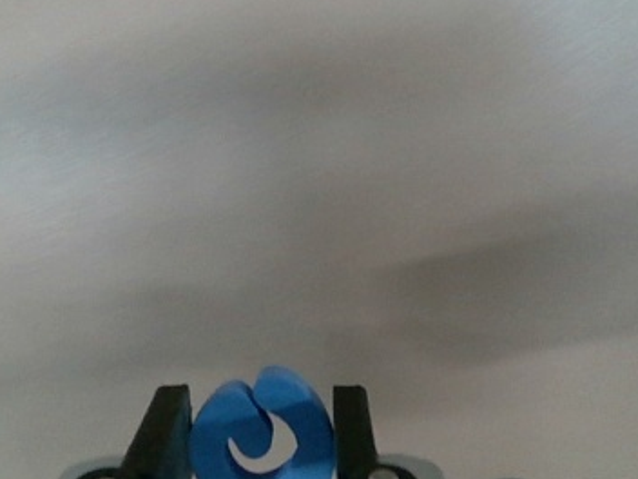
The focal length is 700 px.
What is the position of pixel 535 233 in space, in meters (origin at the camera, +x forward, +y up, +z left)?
(0.197, 0.002, -0.060)

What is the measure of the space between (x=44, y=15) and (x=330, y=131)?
3.81 inches

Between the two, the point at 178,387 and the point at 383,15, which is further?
the point at 383,15

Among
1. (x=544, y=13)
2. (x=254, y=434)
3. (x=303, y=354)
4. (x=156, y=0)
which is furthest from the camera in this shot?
(x=303, y=354)

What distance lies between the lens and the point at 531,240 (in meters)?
0.20

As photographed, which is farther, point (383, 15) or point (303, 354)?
point (303, 354)

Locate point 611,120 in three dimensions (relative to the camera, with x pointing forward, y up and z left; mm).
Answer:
(184, 31, -77)

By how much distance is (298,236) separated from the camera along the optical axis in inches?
8.35

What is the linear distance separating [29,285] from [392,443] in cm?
12.9

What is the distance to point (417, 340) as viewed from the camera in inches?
8.39

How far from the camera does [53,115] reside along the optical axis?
218 millimetres

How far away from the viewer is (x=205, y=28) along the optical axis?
0.656 feet

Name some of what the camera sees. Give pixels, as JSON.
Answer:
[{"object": "blue curled letter", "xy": [261, 470]}]

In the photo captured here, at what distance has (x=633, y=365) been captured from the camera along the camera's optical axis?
0.664 feet

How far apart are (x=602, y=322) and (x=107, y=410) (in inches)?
6.33

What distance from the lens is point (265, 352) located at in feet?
0.74

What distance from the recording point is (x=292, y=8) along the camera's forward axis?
0.19 meters

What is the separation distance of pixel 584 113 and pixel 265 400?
110 mm
